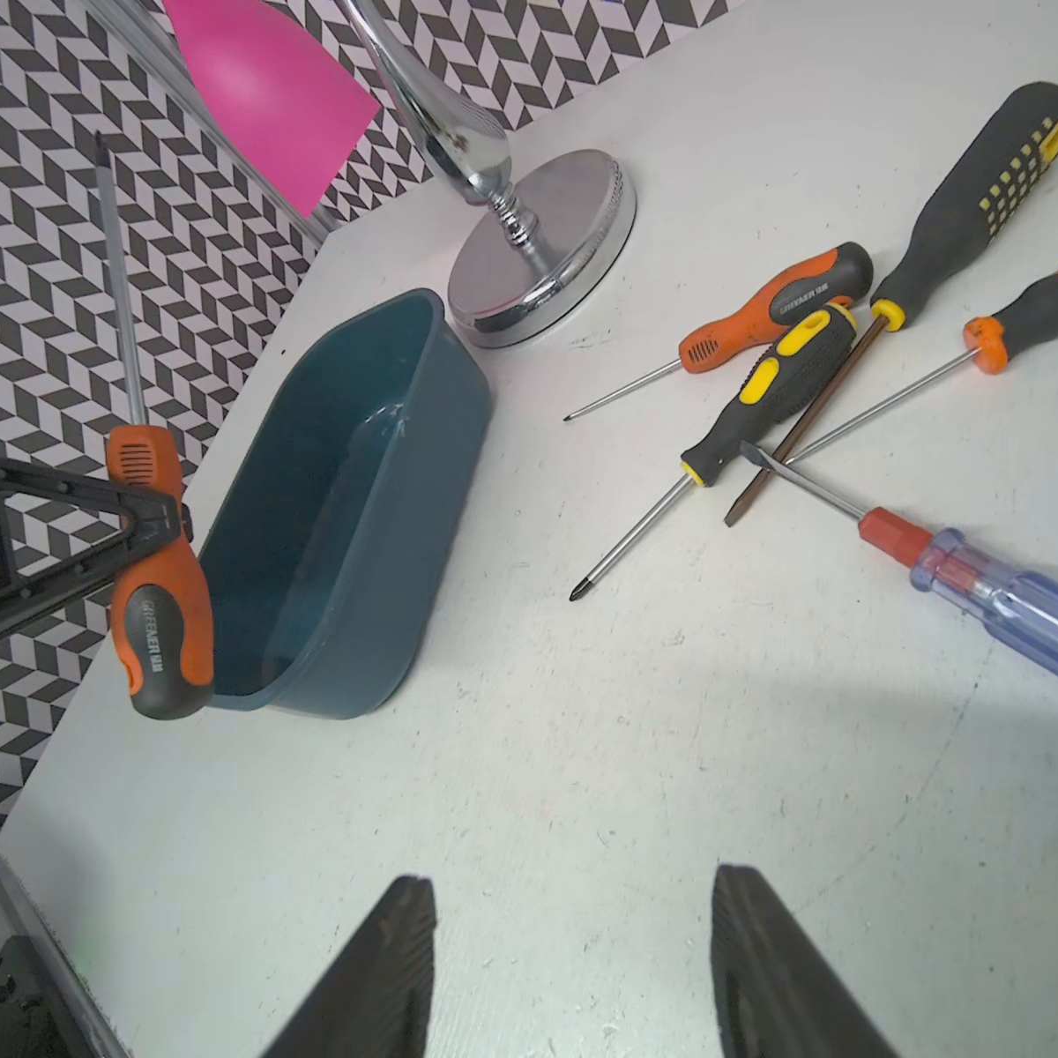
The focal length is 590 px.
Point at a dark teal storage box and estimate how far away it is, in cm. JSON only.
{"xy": [417, 391], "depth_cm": 30.0}
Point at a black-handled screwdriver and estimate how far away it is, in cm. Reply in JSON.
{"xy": [1017, 145], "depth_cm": 20.9}
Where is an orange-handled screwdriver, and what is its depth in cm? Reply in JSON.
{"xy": [835, 273], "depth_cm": 23.3}
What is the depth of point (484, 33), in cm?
50.6
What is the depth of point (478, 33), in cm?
50.7
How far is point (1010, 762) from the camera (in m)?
0.158
